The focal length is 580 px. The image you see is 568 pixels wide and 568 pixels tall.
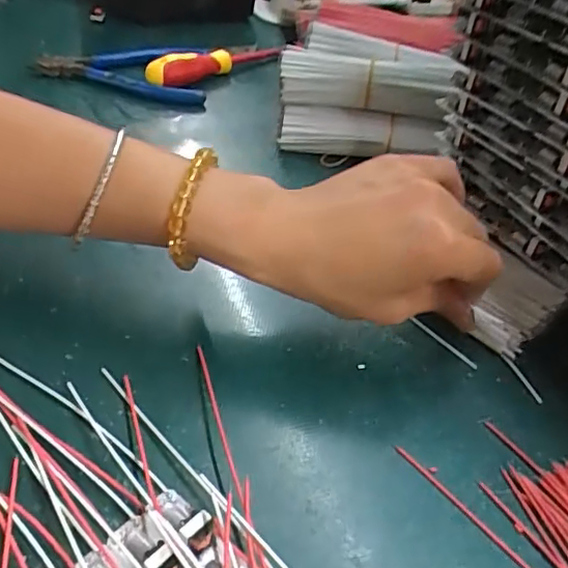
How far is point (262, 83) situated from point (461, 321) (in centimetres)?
29.2

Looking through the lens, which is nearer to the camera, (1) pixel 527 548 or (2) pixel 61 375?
(1) pixel 527 548

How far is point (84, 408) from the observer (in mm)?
244

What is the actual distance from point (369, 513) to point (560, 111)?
0.202 metres

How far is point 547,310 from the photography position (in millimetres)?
305

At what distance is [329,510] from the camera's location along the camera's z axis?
8.77 inches

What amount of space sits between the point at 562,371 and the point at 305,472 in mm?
140

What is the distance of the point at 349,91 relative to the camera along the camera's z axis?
398mm

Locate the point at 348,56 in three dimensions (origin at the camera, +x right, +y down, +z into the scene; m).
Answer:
(0.044, -0.155, 0.398)

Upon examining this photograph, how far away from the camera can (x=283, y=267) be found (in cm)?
25.3

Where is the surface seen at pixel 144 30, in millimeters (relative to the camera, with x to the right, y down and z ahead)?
(-136, -246, 567)

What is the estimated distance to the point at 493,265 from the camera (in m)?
0.253

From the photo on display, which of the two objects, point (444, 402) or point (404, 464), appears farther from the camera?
point (444, 402)

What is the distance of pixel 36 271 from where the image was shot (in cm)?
30.3

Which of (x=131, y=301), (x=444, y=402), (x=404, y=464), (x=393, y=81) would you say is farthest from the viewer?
(x=393, y=81)

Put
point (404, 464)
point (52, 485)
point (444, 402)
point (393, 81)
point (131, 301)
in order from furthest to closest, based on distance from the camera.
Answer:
point (393, 81) > point (131, 301) > point (444, 402) > point (404, 464) > point (52, 485)

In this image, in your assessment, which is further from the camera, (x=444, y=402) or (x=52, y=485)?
(x=444, y=402)

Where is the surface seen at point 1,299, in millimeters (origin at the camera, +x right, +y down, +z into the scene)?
(-145, 8, 299)

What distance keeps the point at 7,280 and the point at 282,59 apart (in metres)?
0.219

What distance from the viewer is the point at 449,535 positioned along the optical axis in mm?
219

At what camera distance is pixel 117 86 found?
472 mm

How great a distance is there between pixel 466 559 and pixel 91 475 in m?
0.142

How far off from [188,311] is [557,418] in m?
0.183
